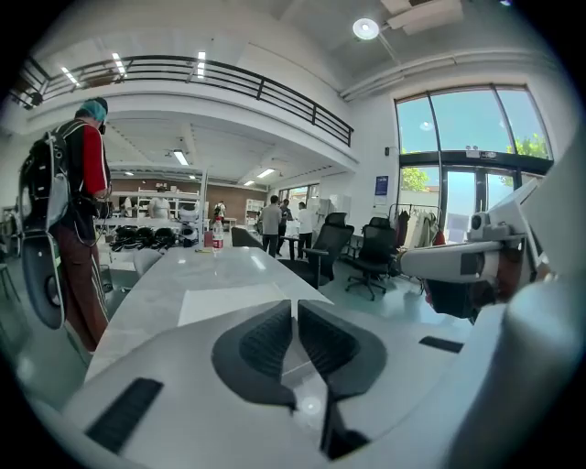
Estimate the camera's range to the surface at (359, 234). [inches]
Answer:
around 123.9 in
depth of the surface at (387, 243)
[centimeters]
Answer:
around 186.6 cm
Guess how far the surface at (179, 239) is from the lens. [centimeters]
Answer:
around 176.8 cm
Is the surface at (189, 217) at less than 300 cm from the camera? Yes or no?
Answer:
yes
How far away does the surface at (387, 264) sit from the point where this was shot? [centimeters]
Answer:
around 177.9 cm
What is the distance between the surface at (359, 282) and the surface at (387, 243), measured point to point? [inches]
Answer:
around 31.0 in
